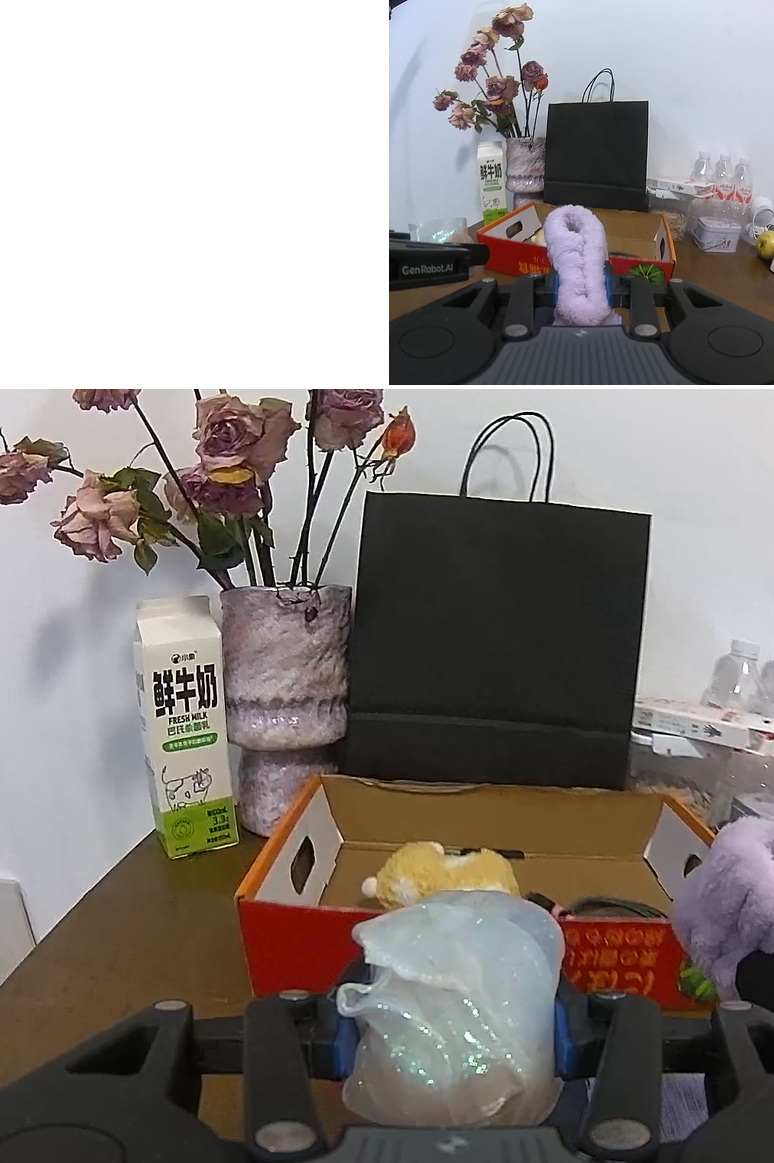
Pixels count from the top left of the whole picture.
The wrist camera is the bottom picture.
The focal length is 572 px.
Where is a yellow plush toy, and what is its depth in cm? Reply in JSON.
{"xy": [443, 874], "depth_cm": 38.6}
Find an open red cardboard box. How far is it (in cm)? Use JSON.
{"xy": [296, 933], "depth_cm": 30.4}
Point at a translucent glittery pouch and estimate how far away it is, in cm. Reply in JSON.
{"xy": [458, 992], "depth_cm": 11.2}
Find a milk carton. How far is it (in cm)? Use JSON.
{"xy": [185, 726], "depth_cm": 45.9}
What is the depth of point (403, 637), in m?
0.480
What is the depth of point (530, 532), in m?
0.444
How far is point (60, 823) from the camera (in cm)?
66.9
